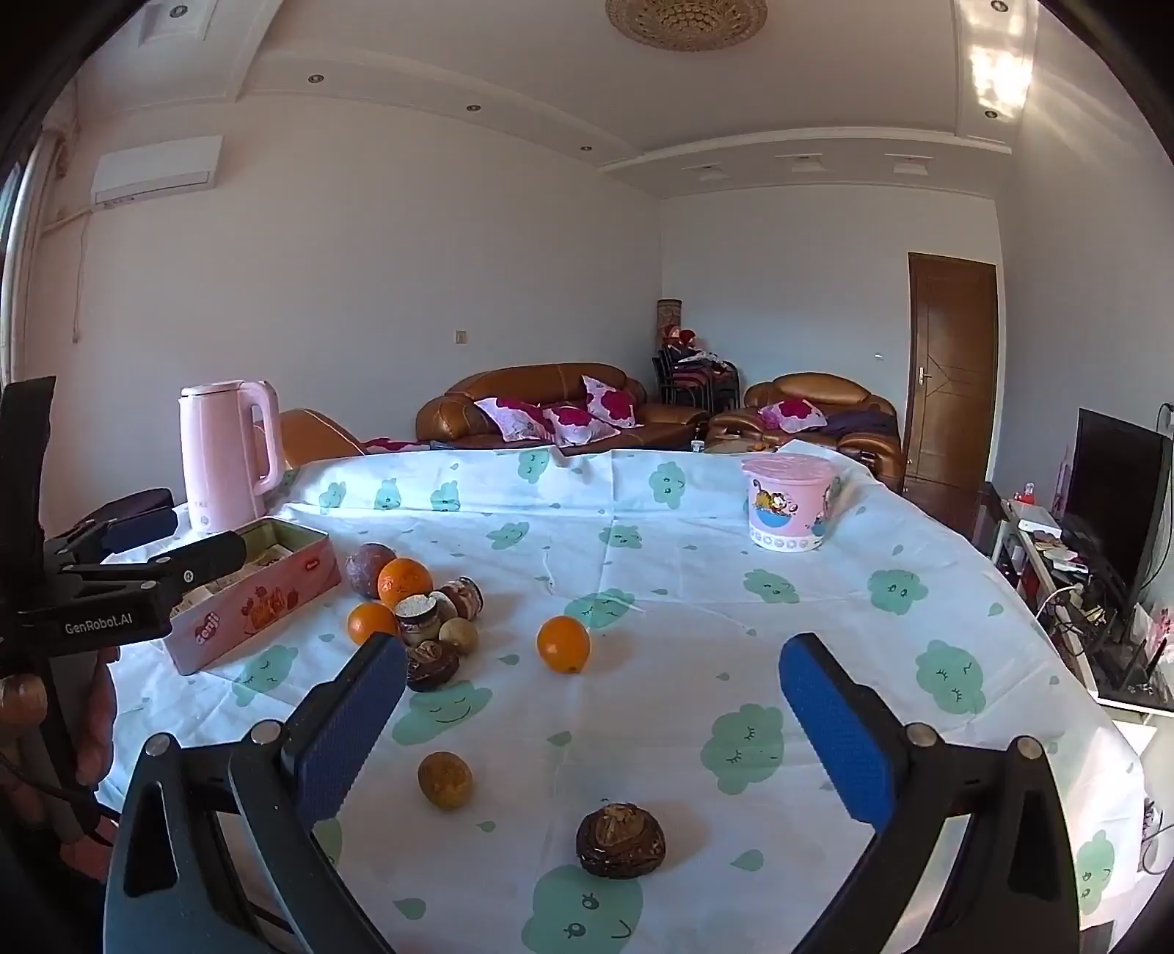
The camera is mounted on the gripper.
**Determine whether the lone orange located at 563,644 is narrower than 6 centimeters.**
Yes.

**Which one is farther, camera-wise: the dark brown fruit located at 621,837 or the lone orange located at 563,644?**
The lone orange.

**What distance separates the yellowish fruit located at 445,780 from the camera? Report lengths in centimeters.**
17.3 centimeters.

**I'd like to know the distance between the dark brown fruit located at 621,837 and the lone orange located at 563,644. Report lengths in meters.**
0.140 meters.

